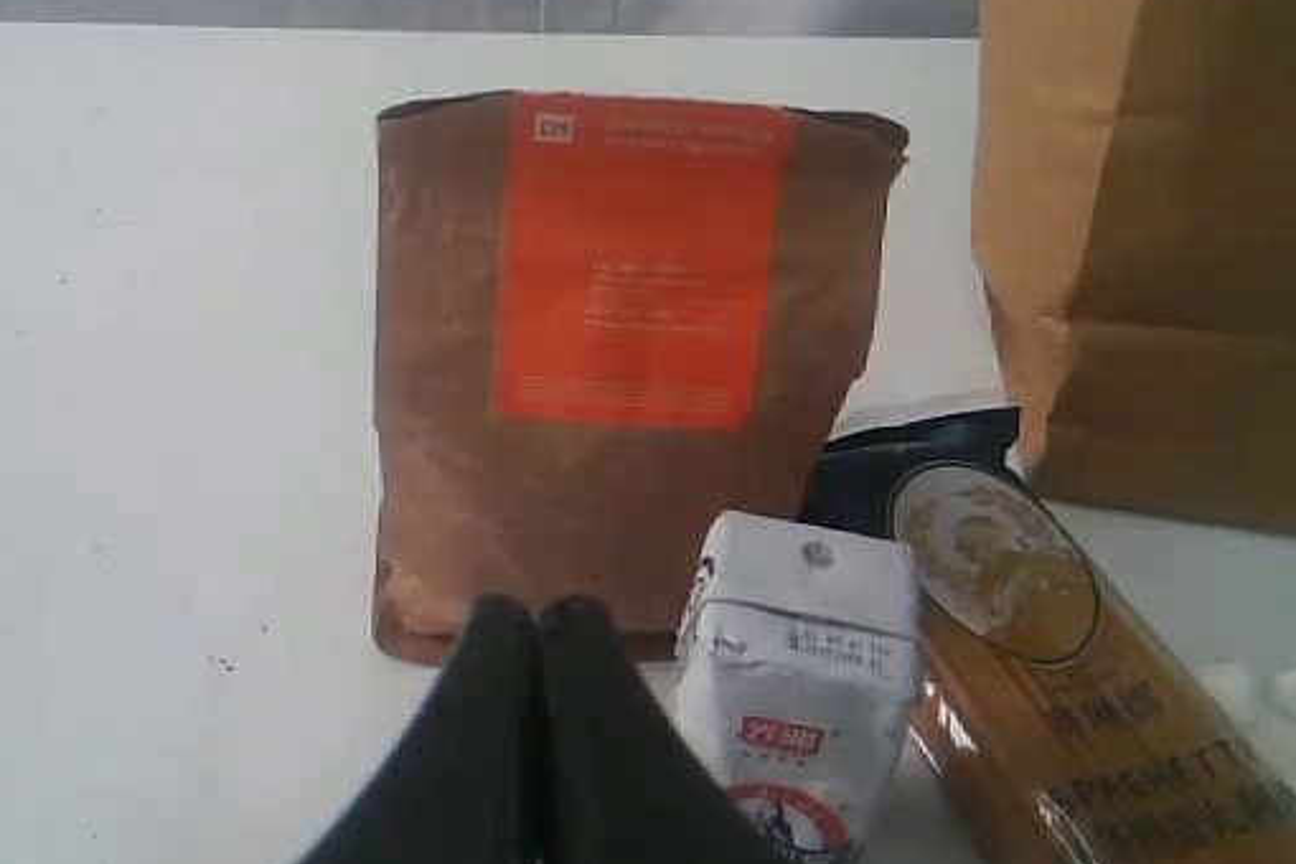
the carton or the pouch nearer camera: The carton.
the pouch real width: 0.119 m.
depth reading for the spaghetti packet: 0.326 m.
